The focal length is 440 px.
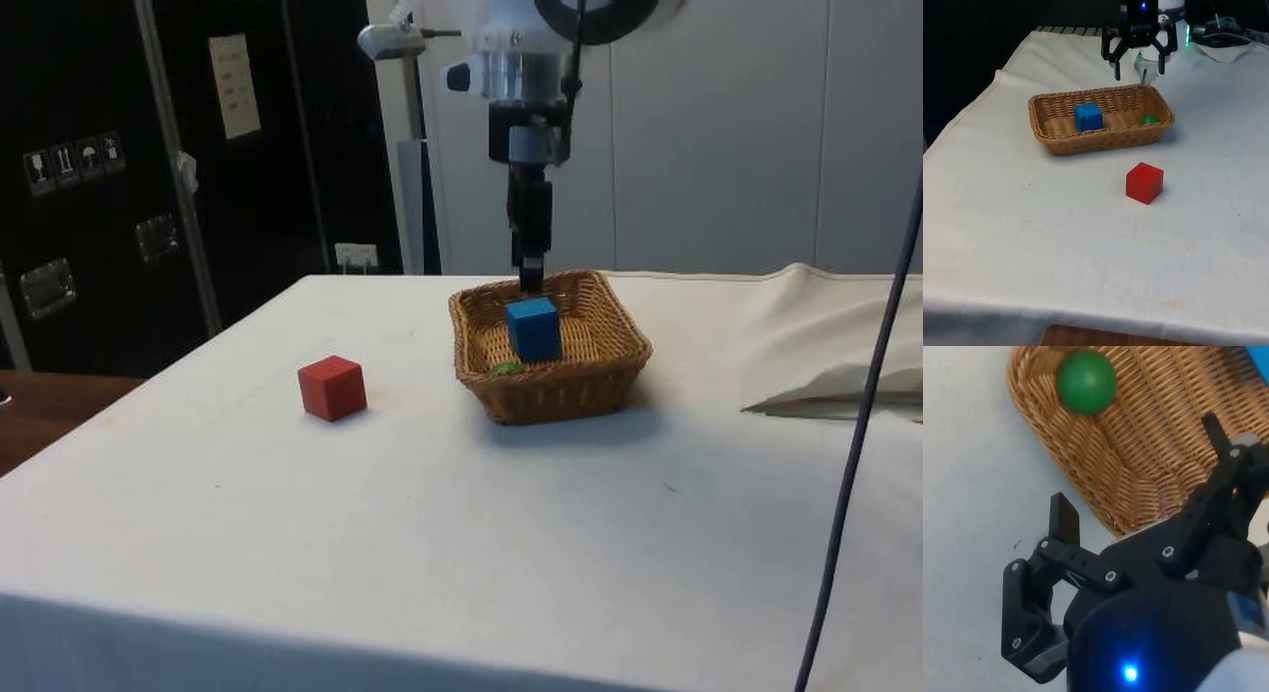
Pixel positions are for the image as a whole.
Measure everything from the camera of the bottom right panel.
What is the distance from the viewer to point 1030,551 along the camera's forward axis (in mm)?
468

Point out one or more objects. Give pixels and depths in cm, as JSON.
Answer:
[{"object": "green ball", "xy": [1086, 382], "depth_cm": 31.5}, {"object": "wicker basket", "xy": [1153, 473], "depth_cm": 39.0}]

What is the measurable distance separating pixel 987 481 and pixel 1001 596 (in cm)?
15.9

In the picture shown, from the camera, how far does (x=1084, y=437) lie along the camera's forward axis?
1.139 feet

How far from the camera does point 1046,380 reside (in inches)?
12.37

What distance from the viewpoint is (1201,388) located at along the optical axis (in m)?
0.345

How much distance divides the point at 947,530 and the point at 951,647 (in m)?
0.199

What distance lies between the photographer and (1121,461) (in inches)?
14.98

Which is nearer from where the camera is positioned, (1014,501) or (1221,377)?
(1221,377)

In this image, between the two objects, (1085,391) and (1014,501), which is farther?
(1014,501)

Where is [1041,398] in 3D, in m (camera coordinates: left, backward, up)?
(0.038, -0.310, 0.085)

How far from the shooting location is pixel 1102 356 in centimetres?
32.2

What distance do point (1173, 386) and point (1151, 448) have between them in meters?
0.054

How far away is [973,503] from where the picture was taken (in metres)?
0.432

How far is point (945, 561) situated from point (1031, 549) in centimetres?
9.9

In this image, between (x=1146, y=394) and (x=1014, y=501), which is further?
(x=1014, y=501)

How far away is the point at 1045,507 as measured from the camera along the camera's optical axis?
43.3cm

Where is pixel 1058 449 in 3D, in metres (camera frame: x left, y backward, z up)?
(0.027, -0.323, 0.051)
